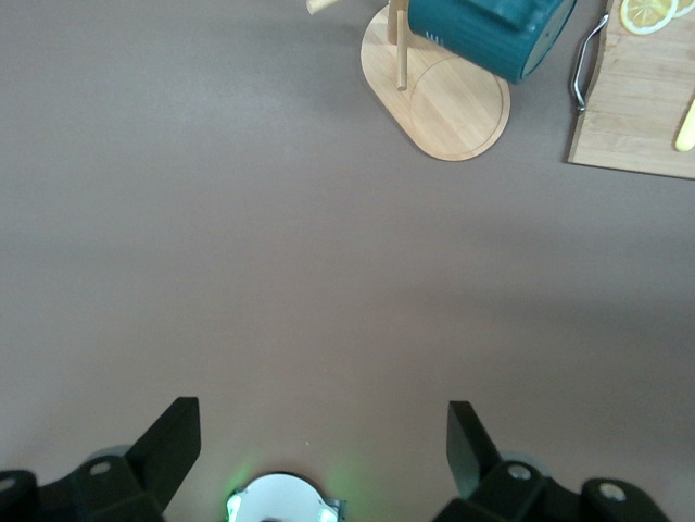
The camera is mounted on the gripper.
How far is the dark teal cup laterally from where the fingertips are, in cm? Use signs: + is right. 11.8
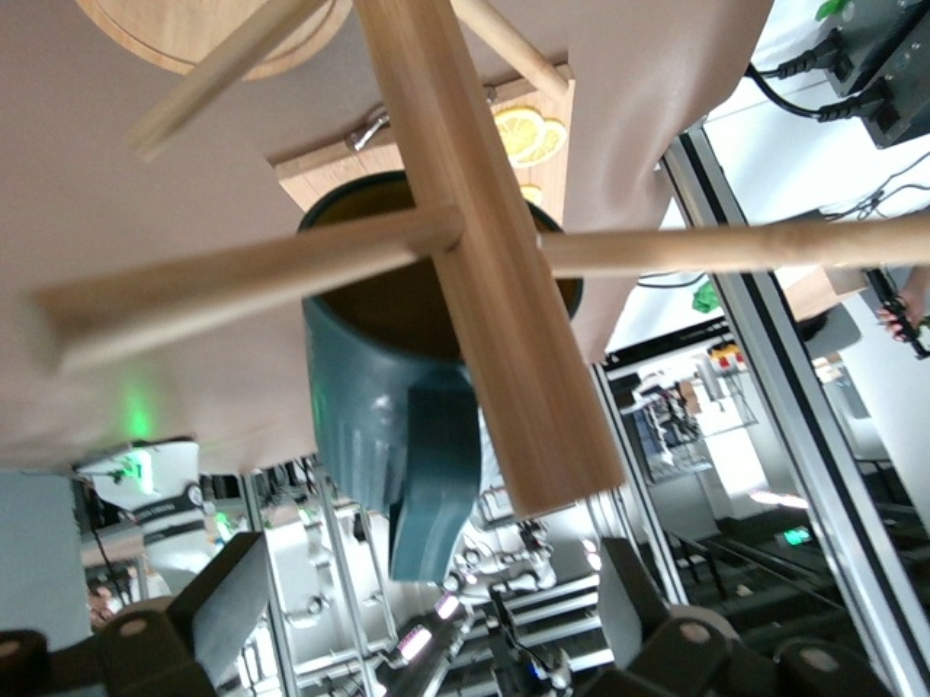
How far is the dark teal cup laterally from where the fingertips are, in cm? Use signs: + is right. -0.8
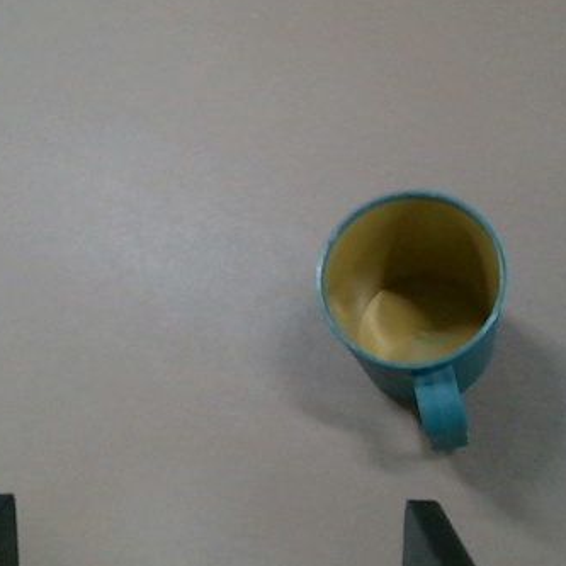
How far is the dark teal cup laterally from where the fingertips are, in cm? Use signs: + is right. 9.9
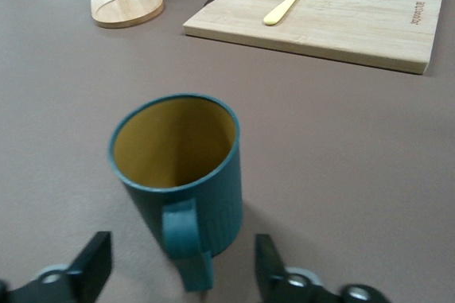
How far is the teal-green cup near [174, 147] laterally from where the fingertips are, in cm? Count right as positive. -1.3
